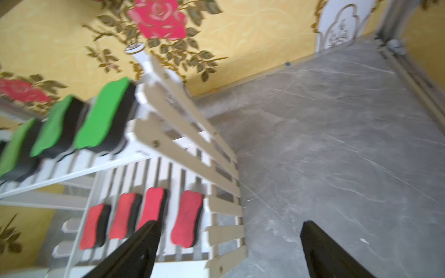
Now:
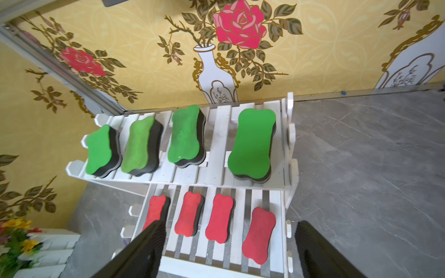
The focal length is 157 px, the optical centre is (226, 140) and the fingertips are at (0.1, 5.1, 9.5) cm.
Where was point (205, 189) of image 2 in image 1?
[143, 187]
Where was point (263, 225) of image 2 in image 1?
[190, 207]
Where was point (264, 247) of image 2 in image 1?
[191, 229]
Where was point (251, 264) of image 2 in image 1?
[184, 251]
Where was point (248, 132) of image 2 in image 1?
[103, 105]
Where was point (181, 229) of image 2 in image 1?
[115, 233]
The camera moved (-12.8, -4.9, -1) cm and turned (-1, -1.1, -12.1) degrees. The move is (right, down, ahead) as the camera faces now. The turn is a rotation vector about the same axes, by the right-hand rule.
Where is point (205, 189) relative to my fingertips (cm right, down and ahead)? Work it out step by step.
In image 1: (143, 187)
Lens distortion: small
With the camera's turn undone = (143, 187) rotated by (1, 1.1, 12.1) degrees = (140, 166)
Disparity in x = 140 − 205 = -65 px
Pixels from centre = 140 − 226 = -86 px
Depth = (focal length × move right − pixels from centre × move ahead) / disparity = (157 × (-12.8) − (-86) × (-1)) / (-65) = (-2009.6 − 86) / (-65) = -2095.6 / (-65) = 32.2 cm
Right of the camera ≈ -4.4 cm
Down from the camera ≈ 9.6 cm
Offset = (right, down, depth) − fingertips = (-4.4, 9.6, 32.2) − (0.1, 5.1, 9.5) = (-4.5, 4.5, 22.7) cm
Between the fingers? no
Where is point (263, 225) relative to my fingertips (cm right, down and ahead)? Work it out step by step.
In image 1: (190, 207)
Lens distortion: small
With the camera's turn undone = (190, 207) rotated by (1, 1.1, 12.1) degrees = (181, 195)
Disparity in x = 181 − 263 = -82 px
Pixels from centre = 181 − 226 = -45 px
Depth = (focal length × move right − pixels from centre × move ahead) / disparity = (157 × (-12.8) − (-45) × (-1)) / (-82) = (-2009.6 − 45) / (-82) = -2054.6 / (-82) = 25.1 cm
Right of the camera ≈ 5.9 cm
Down from the camera ≈ 12.8 cm
Offset = (right, down, depth) − fingertips = (5.9, 12.8, 25.1) − (0.1, 5.1, 9.5) = (5.8, 7.7, 15.6) cm
Between the fingers? no
